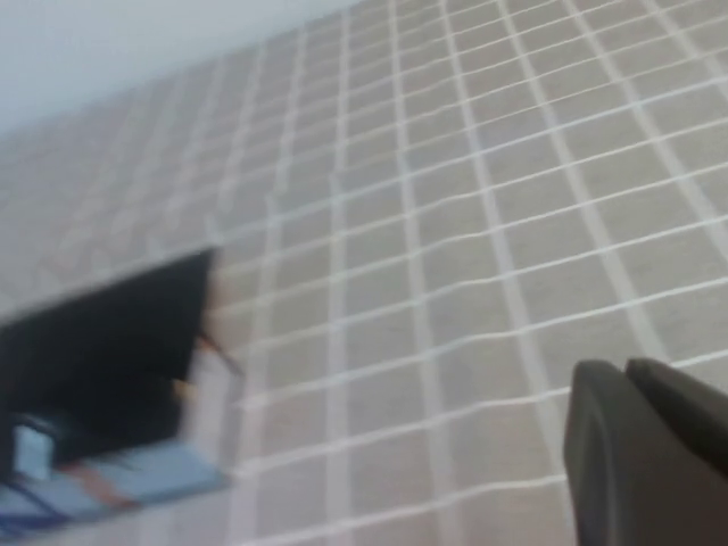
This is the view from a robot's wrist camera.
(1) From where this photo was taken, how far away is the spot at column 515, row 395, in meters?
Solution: 0.281 m
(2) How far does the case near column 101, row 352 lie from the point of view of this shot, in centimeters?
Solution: 36.3 cm
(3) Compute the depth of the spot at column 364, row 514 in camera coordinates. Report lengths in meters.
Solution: 0.270 m
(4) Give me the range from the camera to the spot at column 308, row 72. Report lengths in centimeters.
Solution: 58.6 cm
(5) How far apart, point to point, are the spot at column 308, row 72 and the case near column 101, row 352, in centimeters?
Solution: 32.4 cm
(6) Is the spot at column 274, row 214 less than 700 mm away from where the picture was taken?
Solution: yes
